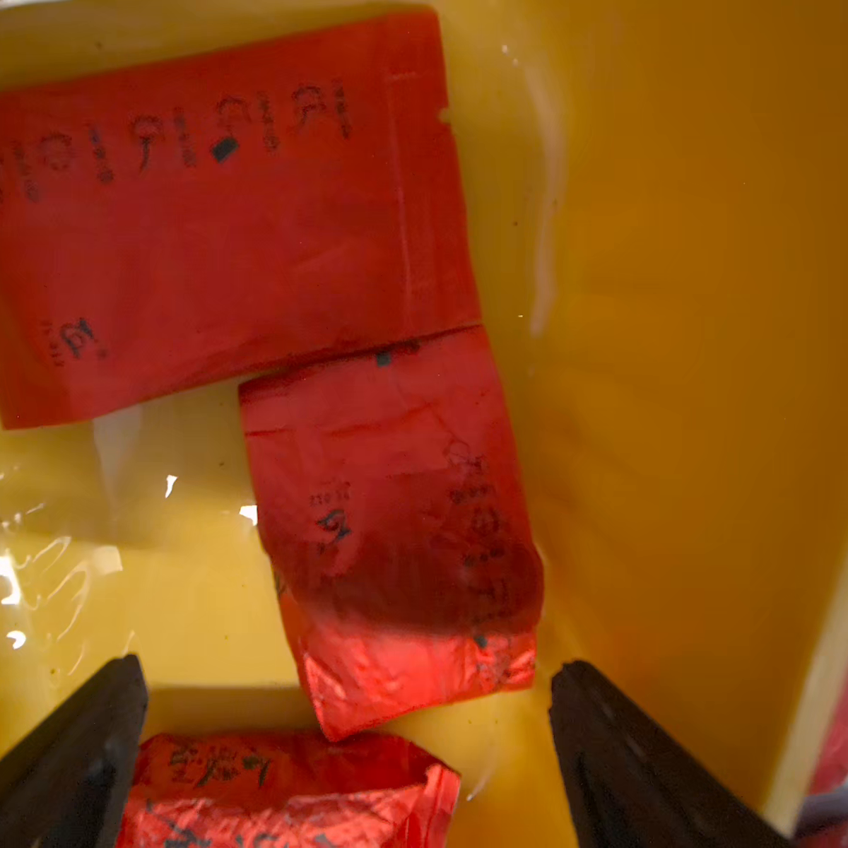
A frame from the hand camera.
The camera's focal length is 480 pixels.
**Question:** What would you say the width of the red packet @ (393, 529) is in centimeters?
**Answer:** 5.3

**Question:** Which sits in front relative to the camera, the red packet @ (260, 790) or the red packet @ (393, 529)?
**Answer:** red packet @ (393, 529)

